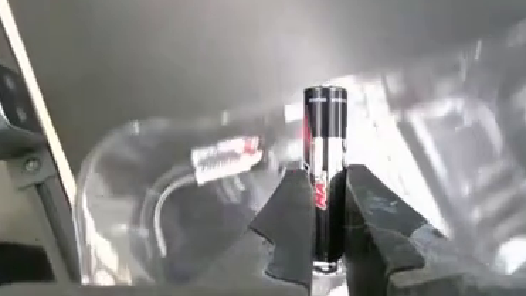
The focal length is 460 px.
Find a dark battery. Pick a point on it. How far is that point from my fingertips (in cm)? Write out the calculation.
Where the fingertips would meet: pixel (313, 191), depth ~ 10.9 cm
Dark battery: pixel (326, 174), depth ~ 10.0 cm
Ahead = object depth - fingertip depth = 10.0 - 10.9 = -0.9 cm
Right of the fingertips ~ 0.2 cm
Down from the fingertips ~ -0.5 cm
Straight-line distance = sqrt(ahead**2 + right**2 + down**2) = sqrt((-0.9)**2 + 0.2**2 + (-0.5)**2) = 1.0 cm
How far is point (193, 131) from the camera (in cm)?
28.5
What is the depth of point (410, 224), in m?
0.076
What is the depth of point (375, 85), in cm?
30.5
